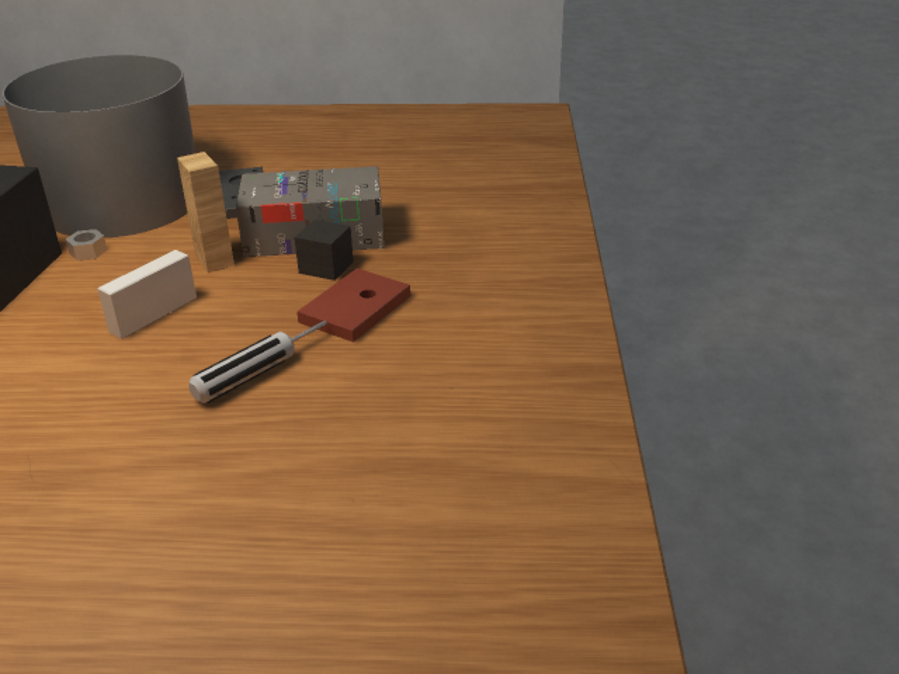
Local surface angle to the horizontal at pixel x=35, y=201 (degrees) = 90
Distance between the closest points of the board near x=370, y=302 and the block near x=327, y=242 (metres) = 0.014
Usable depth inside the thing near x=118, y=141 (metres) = 0.104
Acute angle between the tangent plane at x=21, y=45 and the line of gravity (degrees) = 0
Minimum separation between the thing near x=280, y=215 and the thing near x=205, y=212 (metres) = 0.011
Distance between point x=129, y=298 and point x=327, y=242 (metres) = 0.148
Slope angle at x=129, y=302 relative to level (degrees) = 90
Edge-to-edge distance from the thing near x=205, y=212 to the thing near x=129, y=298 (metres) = 0.031
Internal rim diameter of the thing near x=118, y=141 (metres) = 0.140
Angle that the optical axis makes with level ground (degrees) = 34
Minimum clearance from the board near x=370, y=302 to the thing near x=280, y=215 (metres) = 0.046
